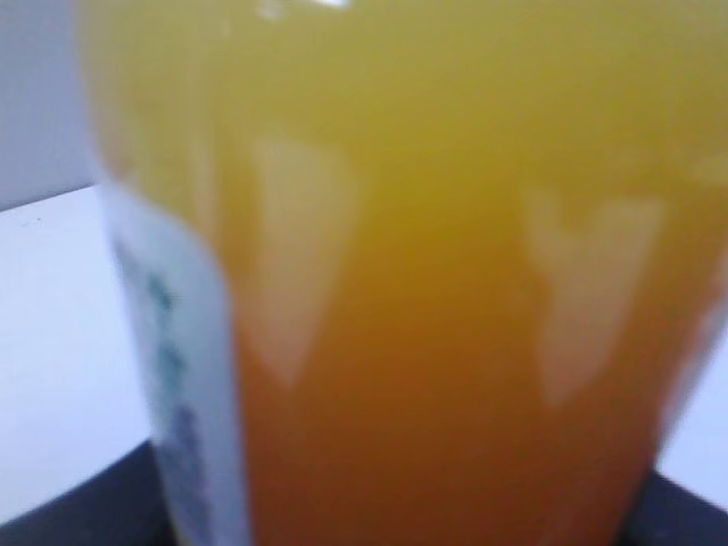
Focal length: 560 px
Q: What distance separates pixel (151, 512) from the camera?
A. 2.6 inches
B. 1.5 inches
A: A
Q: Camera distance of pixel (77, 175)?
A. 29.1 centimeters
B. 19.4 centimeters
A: A
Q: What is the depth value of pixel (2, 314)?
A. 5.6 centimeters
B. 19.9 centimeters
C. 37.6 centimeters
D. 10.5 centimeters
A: B
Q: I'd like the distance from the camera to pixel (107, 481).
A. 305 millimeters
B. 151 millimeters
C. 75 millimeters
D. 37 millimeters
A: C
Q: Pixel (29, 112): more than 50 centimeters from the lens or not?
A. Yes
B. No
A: B
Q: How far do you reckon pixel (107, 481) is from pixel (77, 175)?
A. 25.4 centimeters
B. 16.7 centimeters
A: A
